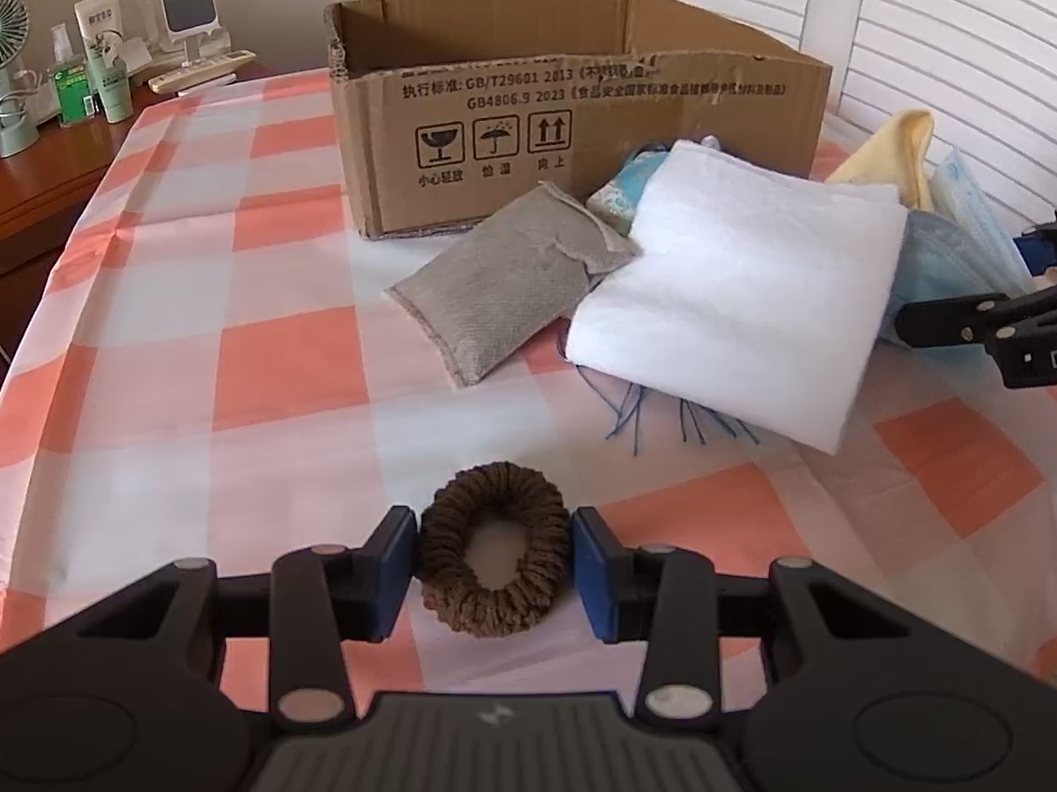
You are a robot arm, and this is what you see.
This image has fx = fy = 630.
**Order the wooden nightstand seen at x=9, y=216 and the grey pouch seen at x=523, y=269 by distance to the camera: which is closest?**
grey pouch

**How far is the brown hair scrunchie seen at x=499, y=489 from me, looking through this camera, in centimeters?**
16

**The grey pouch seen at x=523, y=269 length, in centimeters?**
8

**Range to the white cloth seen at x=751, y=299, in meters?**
0.19

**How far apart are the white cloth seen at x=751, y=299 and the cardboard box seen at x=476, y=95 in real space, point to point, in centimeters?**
14

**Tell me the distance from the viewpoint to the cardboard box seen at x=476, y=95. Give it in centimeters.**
24

